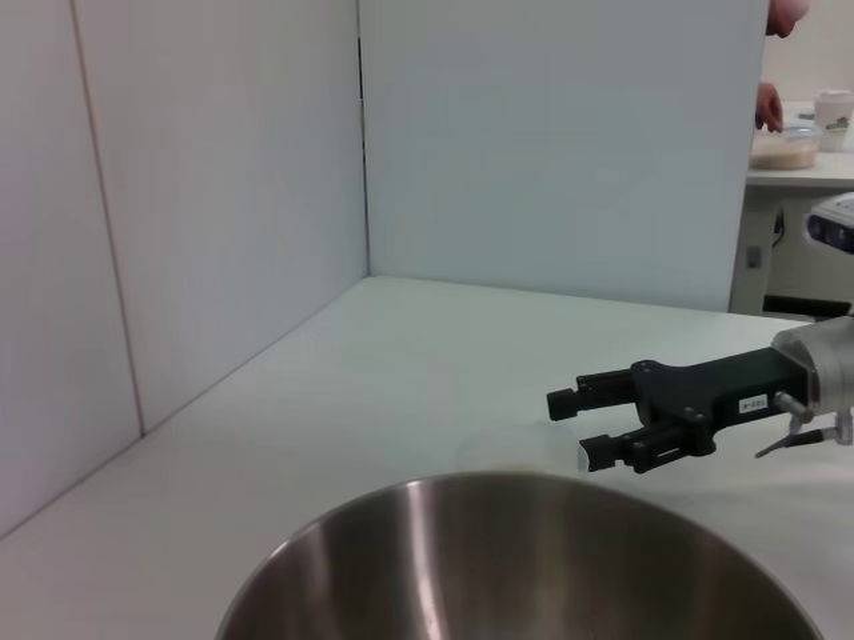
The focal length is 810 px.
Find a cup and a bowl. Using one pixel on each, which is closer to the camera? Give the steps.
Cup: pixel (834, 106), depth ≈ 170.5 cm
Bowl: pixel (467, 556), depth ≈ 40.3 cm
Compare the depths: 40.3 < 170.5
Answer: bowl
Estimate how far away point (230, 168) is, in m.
0.675
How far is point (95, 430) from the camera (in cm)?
56.7
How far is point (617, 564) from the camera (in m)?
0.387
